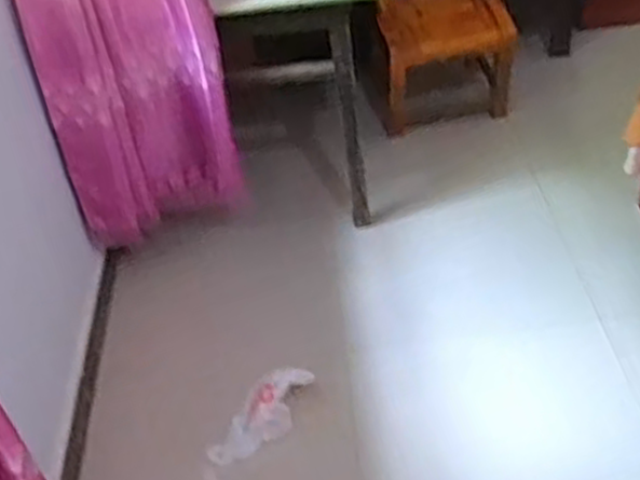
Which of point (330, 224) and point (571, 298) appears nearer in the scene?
point (571, 298)

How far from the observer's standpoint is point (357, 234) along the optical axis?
229.5cm

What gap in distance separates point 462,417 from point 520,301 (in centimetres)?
31.8

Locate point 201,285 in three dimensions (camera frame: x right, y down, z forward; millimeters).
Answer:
(-357, 136, 2505)

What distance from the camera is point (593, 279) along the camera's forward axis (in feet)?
6.452

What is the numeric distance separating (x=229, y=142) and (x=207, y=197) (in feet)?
0.589

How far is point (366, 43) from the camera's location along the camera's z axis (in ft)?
8.014

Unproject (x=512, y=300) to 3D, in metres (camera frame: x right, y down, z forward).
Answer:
(0.475, 0.149, 2.064)

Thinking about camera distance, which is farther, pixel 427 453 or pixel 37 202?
pixel 427 453

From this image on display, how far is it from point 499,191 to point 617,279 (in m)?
0.388

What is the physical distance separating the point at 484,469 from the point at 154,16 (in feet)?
4.117

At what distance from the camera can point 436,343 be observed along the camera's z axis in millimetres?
2132

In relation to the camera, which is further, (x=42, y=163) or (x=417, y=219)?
(x=417, y=219)

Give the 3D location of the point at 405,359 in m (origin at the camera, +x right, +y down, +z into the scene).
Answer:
(0.220, 0.309, 2.153)

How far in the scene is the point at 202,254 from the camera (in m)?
2.456

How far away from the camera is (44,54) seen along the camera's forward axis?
1726mm

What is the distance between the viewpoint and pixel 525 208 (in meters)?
2.132

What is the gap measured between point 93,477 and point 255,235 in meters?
0.913

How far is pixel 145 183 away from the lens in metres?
1.970

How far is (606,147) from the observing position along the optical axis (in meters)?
2.249

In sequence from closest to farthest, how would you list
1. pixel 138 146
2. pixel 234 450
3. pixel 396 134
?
pixel 234 450
pixel 138 146
pixel 396 134

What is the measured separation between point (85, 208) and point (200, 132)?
0.326 metres

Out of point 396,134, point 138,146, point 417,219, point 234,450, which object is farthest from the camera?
point 396,134
